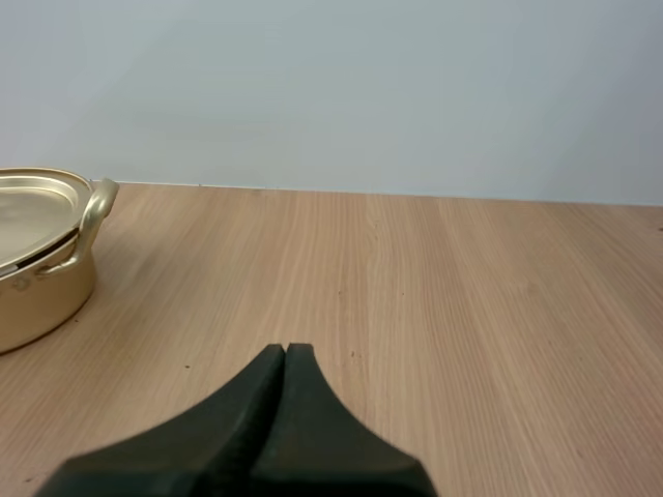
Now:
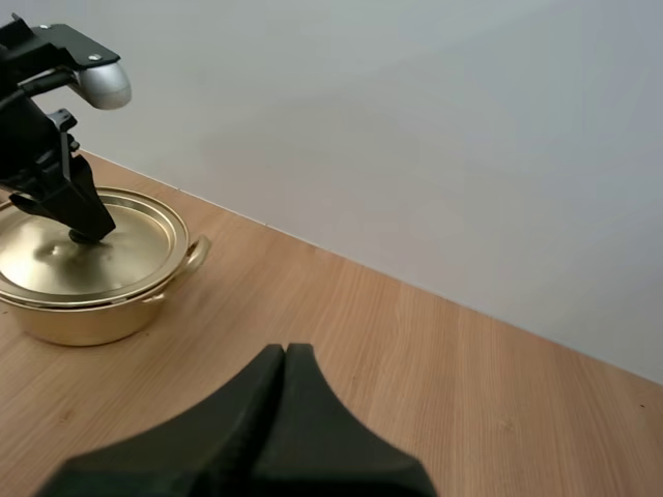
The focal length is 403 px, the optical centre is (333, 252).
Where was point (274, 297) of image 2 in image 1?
[225, 245]
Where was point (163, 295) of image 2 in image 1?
[75, 259]
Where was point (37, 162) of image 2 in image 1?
out of view
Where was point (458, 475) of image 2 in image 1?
[493, 349]
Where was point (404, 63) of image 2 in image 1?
out of view
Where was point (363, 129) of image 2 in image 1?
[259, 26]
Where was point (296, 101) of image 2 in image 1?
[175, 20]
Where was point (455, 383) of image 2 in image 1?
[456, 265]
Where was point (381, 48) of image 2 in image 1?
out of view
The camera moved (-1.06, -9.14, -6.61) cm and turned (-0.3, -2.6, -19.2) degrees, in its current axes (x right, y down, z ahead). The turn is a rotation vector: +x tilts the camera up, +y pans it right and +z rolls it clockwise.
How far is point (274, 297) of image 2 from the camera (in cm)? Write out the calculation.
In image 1: (225, 245)
Lens distortion: small
Corrected for the turn = (225, 245) rotated by (0.3, 2.6, 19.2) degrees = (253, 211)
Parallax in y = 211 - 297 = -86 px
Pixels from centre = 211 - 252 = -41 px
Depth = (focal length * move down - pixels from centre * move ahead) / parallax = (403 * (-9.14) - (-41) * (-6.61)) / (-86) = (-3683.42 - 271.01) / (-86) = -3954.43 / (-86) = 46.0 cm
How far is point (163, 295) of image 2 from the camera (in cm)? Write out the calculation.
In image 1: (75, 259)
Lens distortion: small
Corrected for the turn = (75, 259) rotated by (0.3, 2.6, 19.2) degrees = (112, 177)
Parallax in y = 177 - 295 = -118 px
Pixels from centre = 177 - 252 = -75 px
Depth = (focal length * move down - pixels from centre * move ahead) / parallax = (403 * (-9.14) - (-75) * (-6.61)) / (-118) = (-3683.42 - 495.75) / (-118) = -4179.17 / (-118) = 35.4 cm
